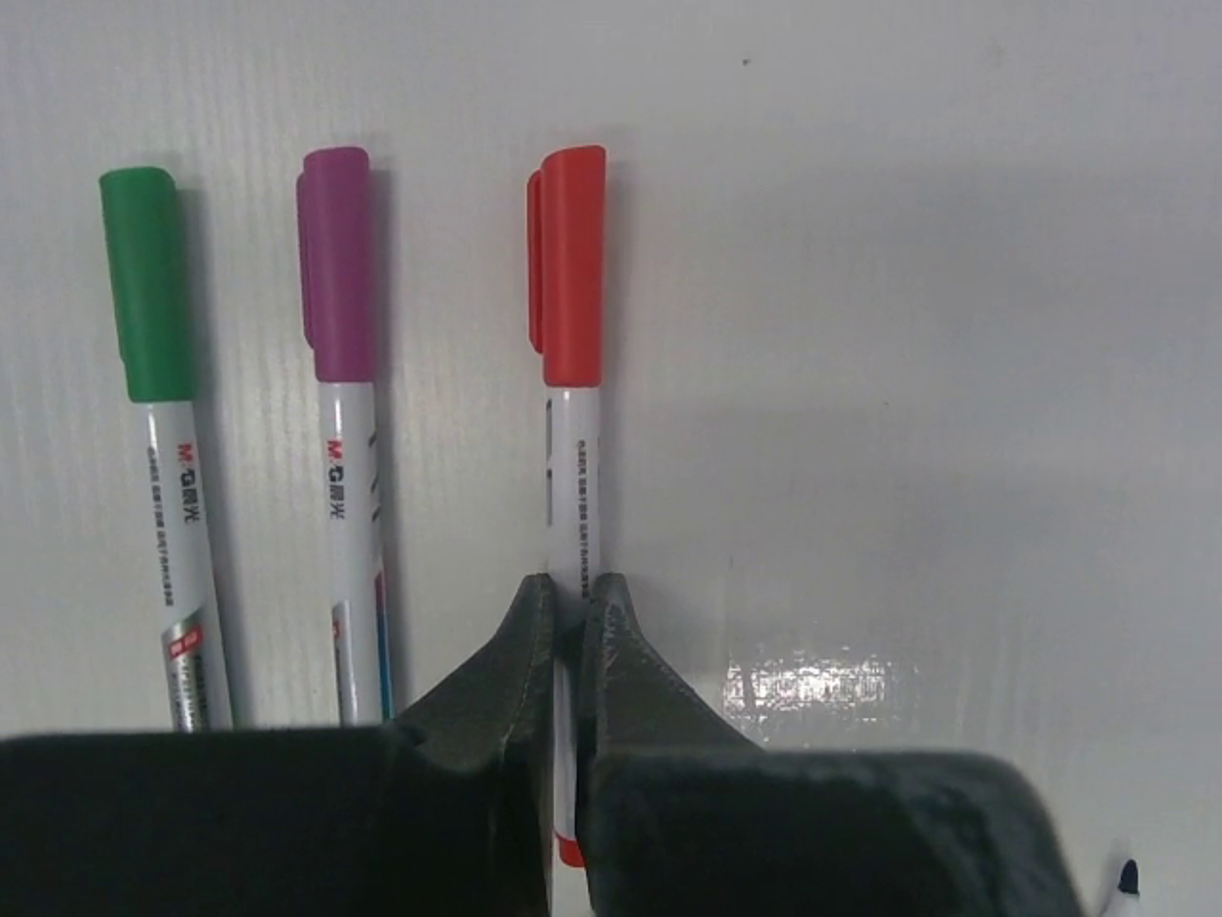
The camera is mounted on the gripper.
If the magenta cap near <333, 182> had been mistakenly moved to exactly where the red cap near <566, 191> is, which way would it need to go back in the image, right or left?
Left.
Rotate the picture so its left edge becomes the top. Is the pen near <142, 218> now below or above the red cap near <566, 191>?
Above.
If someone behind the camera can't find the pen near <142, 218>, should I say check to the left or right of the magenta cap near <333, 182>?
Left.
